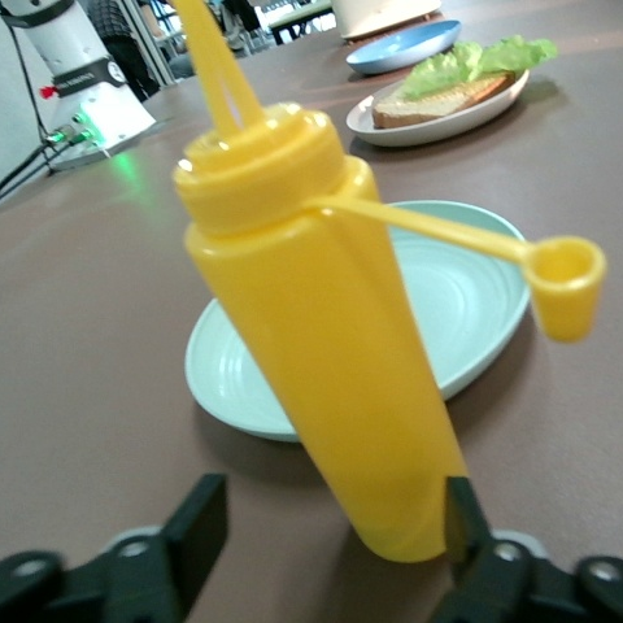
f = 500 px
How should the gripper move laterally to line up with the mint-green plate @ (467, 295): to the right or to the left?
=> Right.
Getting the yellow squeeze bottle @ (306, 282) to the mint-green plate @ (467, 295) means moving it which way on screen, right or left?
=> Right.
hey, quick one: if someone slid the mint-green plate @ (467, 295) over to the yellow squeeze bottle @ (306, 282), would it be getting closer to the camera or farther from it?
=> Closer.
